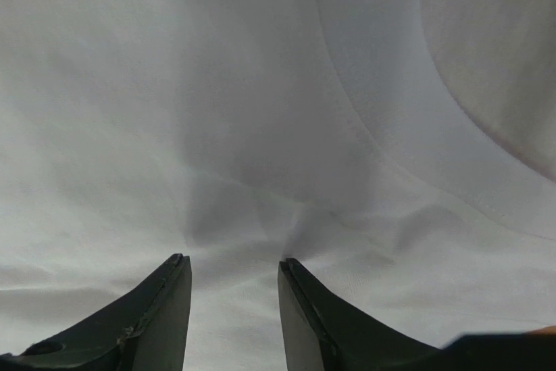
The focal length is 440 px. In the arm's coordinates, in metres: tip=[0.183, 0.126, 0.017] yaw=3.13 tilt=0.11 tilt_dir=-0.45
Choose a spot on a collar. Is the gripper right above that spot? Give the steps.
Collar: pixel (457, 175)
Going straight down, the gripper lands at: (235, 239)
Error right in the picture ≈ 0.067 m
Error up in the picture ≈ 0.033 m
Picture right, in the arm's axes = (cos(yaw), sin(yaw)) = (cos(3.13), sin(3.13)) = (-1.000, 0.012)
Picture up, in the arm's axes = (-sin(yaw), cos(yaw)) = (-0.012, -1.000)
Move = error right × picture right + error up × picture up = 0.067 × (-1.000, 0.012) + 0.033 × (-0.012, -1.000) = (-0.067, -0.032) m
Goal = tip + move = (0.183, 0.126) + (-0.067, -0.032) = (0.116, 0.094) m
Distance to move = √((-0.067)² + (-0.032)²) = 0.074 m
Lined up (within 0.02 m)? 0.074 ≥ 0.02, so no
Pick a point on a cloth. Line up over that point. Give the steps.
Cloth: pixel (61, 144)
Going straight down, the gripper lands at: (235, 239)
Error right in the picture ≈ -0.054 m
Error up in the picture ≈ 0.037 m
Picture right, in the arm's axes = (cos(yaw), sin(yaw)) = (cos(3.13), sin(3.13)) = (-1.000, 0.012)
Picture up, in the arm's axes = (-sin(yaw), cos(yaw)) = (-0.012, -1.000)
Move = error right × picture right + error up × picture up = -0.054 × (-1.000, 0.012) + 0.037 × (-0.012, -1.000) = (0.054, -0.038) m
Goal = tip + move = (0.183, 0.126) + (0.054, -0.038) = (0.237, 0.088) m
Distance to move = √(0.054² + (-0.038)²) = 0.066 m
Lined up before the move (within 0.02 m)? 0.066 ≥ 0.02, so no
